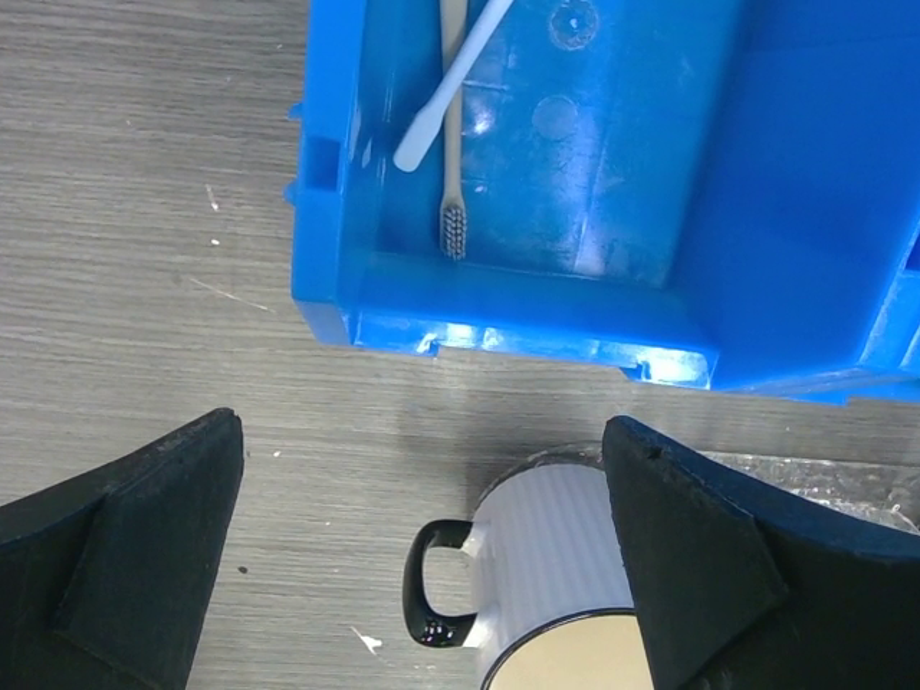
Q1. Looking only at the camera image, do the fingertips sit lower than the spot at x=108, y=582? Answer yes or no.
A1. No.

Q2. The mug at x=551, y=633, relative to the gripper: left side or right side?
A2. right

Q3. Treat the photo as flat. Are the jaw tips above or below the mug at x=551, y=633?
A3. Above.

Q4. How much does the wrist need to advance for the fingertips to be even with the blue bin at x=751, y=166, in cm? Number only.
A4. 10.1

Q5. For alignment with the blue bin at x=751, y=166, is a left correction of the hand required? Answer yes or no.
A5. No.

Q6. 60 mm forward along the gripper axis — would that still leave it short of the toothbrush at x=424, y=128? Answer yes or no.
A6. Yes.

